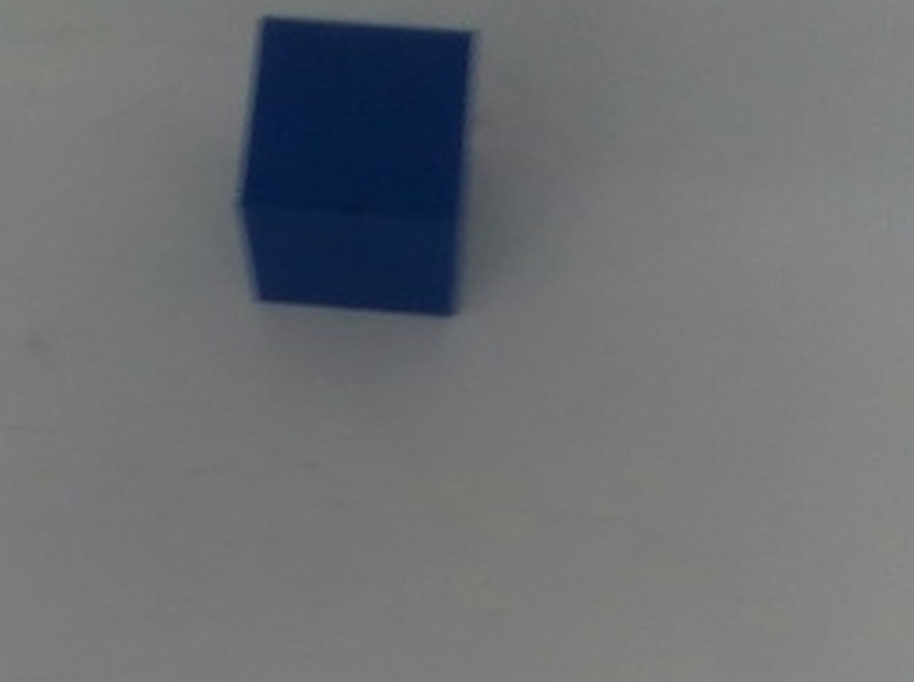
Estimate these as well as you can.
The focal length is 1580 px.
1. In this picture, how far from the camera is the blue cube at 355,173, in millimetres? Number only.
364
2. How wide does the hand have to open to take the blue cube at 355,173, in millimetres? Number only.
50
